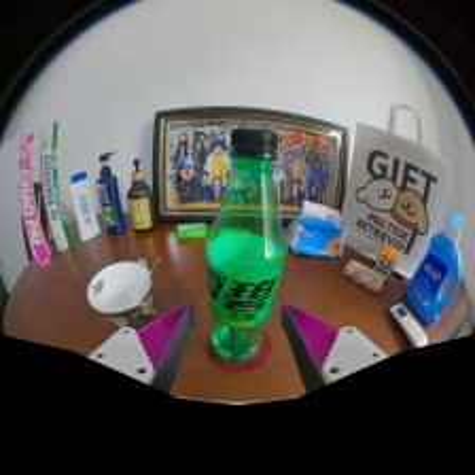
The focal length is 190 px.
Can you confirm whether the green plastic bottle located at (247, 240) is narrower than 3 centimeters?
no
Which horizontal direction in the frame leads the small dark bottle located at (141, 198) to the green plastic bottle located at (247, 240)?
right
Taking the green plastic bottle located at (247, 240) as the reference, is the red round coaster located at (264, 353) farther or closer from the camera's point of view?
farther
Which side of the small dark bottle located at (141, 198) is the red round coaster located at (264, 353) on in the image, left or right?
right
